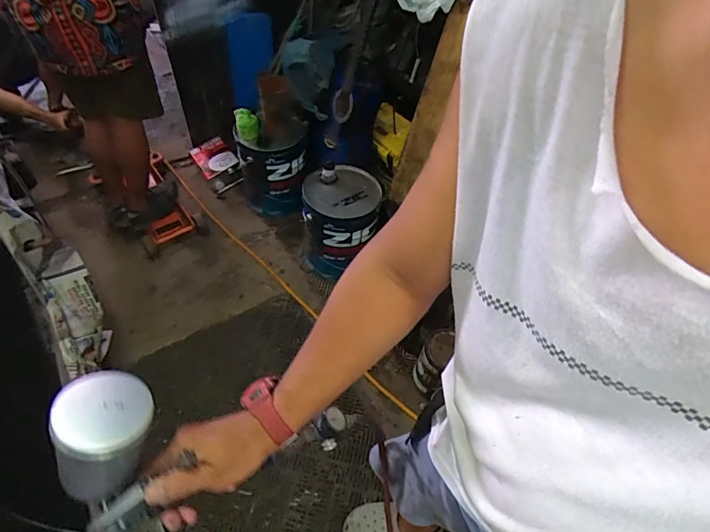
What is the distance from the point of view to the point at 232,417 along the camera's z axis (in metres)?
0.465

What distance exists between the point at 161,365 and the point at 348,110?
118.2cm

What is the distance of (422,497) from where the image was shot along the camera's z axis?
2.239 feet

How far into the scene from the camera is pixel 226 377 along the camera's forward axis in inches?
56.98

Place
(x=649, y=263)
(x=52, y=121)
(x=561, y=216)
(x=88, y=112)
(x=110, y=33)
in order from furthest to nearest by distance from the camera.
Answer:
(x=52, y=121) → (x=88, y=112) → (x=110, y=33) → (x=561, y=216) → (x=649, y=263)

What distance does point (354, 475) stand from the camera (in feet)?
4.283

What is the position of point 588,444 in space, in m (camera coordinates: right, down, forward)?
(0.157, 0.120, 0.285)

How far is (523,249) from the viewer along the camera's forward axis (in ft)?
0.881

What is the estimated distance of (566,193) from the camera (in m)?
0.229

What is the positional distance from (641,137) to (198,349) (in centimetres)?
150.5

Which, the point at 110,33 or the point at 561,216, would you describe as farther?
the point at 110,33

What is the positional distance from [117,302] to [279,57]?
126.6cm

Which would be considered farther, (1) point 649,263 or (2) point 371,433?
(2) point 371,433

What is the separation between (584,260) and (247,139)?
1571 mm

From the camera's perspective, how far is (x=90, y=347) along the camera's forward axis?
1191 millimetres

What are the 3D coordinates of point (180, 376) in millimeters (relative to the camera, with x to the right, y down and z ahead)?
(-579, 366, 1406)

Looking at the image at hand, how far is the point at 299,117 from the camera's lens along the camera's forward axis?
1714 mm

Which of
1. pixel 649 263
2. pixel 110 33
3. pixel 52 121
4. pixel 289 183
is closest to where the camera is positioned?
pixel 649 263

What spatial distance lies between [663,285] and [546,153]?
8.7 cm

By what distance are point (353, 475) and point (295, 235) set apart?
3.337 ft

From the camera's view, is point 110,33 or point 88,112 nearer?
point 110,33

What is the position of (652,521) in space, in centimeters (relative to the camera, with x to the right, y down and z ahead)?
(17.9, 15.4, 25.6)

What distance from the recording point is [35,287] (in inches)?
44.61
